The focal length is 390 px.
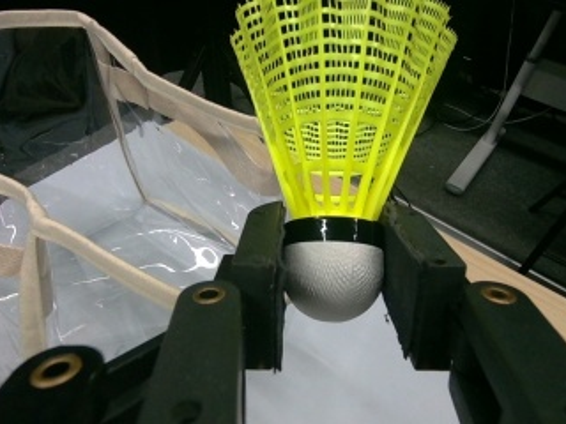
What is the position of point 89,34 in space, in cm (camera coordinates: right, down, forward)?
(-14.3, -13.2, 29.0)

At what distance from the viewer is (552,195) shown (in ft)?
3.71

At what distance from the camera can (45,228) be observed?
0.556 feet

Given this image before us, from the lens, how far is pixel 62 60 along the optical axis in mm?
306

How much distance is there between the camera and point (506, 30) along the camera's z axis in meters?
1.42

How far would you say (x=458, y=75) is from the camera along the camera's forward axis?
1.73m

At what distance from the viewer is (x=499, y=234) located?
1.24 m

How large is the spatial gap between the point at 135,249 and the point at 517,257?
118.3cm

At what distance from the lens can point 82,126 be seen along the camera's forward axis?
1.190 feet

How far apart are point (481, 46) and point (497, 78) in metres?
0.16

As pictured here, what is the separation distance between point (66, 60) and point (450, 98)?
69.52 inches

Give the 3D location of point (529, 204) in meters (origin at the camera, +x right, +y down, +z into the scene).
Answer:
(0.880, -0.028, 1.325)

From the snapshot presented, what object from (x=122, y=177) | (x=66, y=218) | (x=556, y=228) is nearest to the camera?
(x=66, y=218)

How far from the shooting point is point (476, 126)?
1.60 metres

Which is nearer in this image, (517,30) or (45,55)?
(45,55)

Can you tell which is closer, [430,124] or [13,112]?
[13,112]

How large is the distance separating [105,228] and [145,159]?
0.353ft
